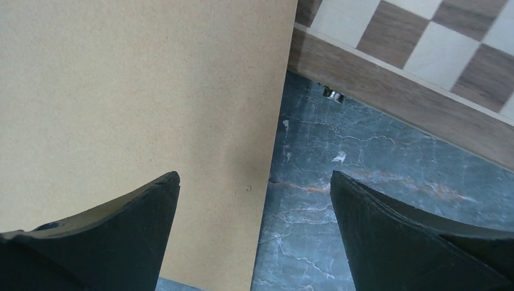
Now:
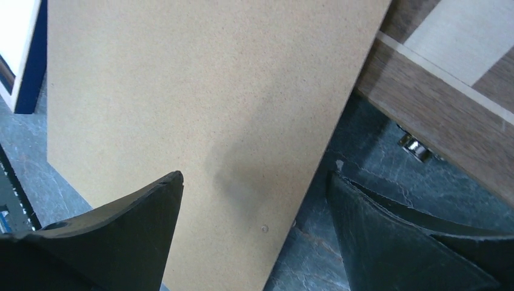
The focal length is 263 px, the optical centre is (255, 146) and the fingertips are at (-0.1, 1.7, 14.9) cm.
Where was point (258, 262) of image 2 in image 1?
[250, 216]
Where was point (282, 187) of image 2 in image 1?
[254, 151]
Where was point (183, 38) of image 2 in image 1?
[126, 52]
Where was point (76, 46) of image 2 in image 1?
out of view
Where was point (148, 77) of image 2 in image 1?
[93, 96]
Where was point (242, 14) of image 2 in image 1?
[183, 23]
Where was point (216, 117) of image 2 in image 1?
[181, 114]
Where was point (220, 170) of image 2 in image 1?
[196, 157]
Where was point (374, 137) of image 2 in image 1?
[304, 96]
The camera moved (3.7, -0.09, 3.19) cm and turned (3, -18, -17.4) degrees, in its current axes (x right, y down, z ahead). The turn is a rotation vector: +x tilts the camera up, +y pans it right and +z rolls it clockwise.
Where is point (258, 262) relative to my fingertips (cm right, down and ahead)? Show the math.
In image 1: (250, 216)
Lens distortion: small
Corrected for the turn = (250, 216) rotated by (-3, 18, 17.4) degrees = (310, 241)
Shift in x = 310 - 258 = 52 px
Pixels from centre = 310 - 255 = 55 px
Depth = (focal length * move right - pixels from centre * move ahead) / shift = (263 * 3.7 - 55 * 3.19) / 52 = (973.1 - 175.45) / 52 = 797.65 / 52 = 15.3 cm
Right of the camera = (x - centre x) * depth / focal length = (258 - 255) * 15.3 / 263 = 0.2 cm
Down from the camera = (y - centre y) * depth / focal length = (262 - 146) * 15.3 / 263 = 6.7 cm
Offset = (right, down, depth) - fingertips = (0.2, 6.7, 15.3) - (-0.1, 1.7, 14.9) = (0.3, 5.0, 0.4) cm
Between the fingers? no
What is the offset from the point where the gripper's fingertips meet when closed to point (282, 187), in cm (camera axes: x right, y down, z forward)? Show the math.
In image 1: (254, 151)
Lens distortion: small
Corrected for the turn = (254, 151) rotated by (-3, 18, 17.4) degrees = (334, 178)
Shift in x = 334 - 282 = 52 px
Pixels from centre = 334 - 255 = 79 px
Depth = (focal length * move right - pixels from centre * move ahead) / shift = (263 * 3.7 - 79 * 3.19) / 52 = (973.1 - 252.01) / 52 = 721.09 / 52 = 13.9 cm
Right of the camera = (x - centre x) * depth / focal length = (282 - 255) * 13.9 / 263 = 1.4 cm
Down from the camera = (y - centre y) * depth / focal length = (187 - 146) * 13.9 / 263 = 2.2 cm
Offset = (right, down, depth) - fingertips = (1.4, 2.2, 13.9) - (-0.1, 1.7, 14.9) = (1.5, 0.5, -1.0) cm
Between the fingers? yes
